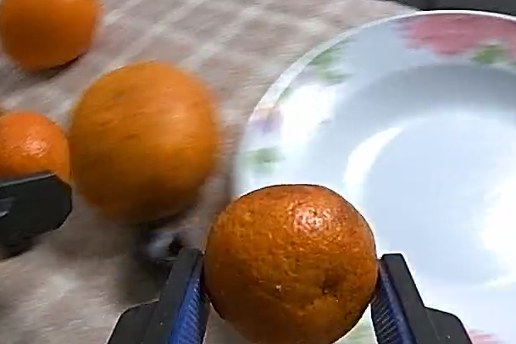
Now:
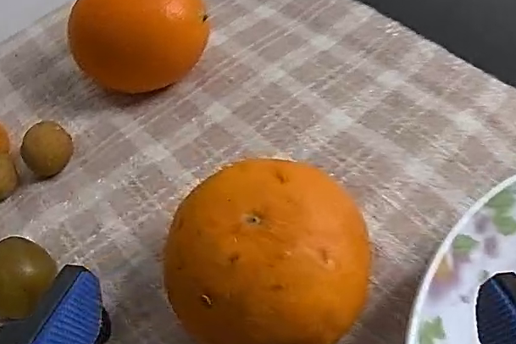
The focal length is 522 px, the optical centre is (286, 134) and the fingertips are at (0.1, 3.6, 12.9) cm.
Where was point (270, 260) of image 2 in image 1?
[128, 118]
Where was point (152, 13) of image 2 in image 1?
out of view
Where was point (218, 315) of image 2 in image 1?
[96, 172]
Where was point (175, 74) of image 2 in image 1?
[80, 44]
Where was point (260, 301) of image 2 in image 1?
[122, 151]
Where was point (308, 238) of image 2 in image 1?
[157, 100]
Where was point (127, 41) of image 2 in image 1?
[36, 24]
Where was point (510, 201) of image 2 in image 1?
[332, 58]
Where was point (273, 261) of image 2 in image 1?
[130, 118]
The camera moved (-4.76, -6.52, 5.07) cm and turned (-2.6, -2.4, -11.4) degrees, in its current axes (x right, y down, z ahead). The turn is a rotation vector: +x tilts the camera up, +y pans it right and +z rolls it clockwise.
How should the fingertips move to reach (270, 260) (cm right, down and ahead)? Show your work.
Match in image 1: (128, 118)
Lens distortion: small
Without the rotation = (128, 118) rotated by (2.6, 2.4, 11.4) degrees = (159, 66)
Shift in y = 66 - 260 = -194 px
Pixels from centre = 66 - 134 = -68 px
Depth = (focal length * move down - pixels from centre * move ahead) / shift = (522 * (-6.52) - (-68) * 5.07) / (-194) = (-3403.44 - (-344.76)) / (-194) = -3058.68 / (-194) = 15.8 cm
Right of the camera = (x - centre x) * depth / focal length = (270 - 286) * 15.8 / 522 = -0.5 cm
Down from the camera = (y - centre y) * depth / focal length = (260 - 134) * 15.8 / 522 = 3.8 cm
Offset = (right, down, depth) - fingertips = (-0.5, 3.8, 15.8) - (0.1, 3.6, 12.9) = (-0.6, 0.2, 2.9) cm
Is that point where the fingertips would close? no
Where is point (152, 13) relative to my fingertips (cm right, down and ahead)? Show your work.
Match in image 1: out of view, so can't triangulate
Depth by eye ≈ 24.4 cm
Right of the camera ≈ -6.5 cm
Down from the camera ≈ -5.9 cm
Offset = (right, down, depth) - fingertips = (-6.5, -5.9, 24.4) - (0.1, 3.6, 12.9) = (-6.6, -9.5, 11.5) cm
Is that point where the fingertips would close? no
